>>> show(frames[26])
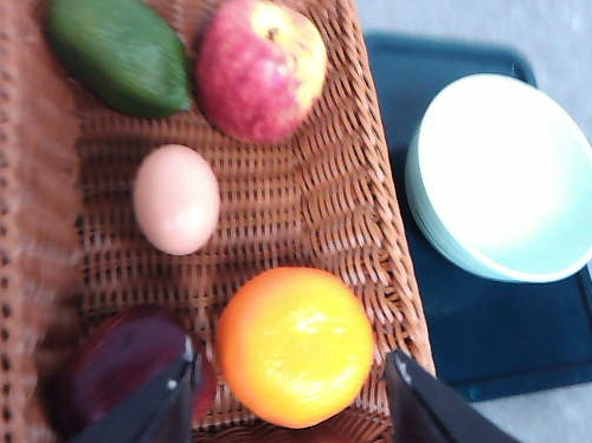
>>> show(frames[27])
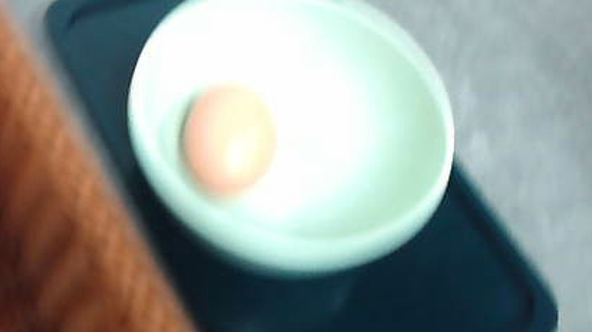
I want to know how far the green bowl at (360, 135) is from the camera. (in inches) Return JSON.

{"estimate_in": 12.7}

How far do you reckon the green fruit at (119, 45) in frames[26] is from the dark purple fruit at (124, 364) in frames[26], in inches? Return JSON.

{"estimate_in": 6.2}

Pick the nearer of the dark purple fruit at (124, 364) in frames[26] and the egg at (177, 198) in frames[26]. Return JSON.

{"estimate": "dark purple fruit"}

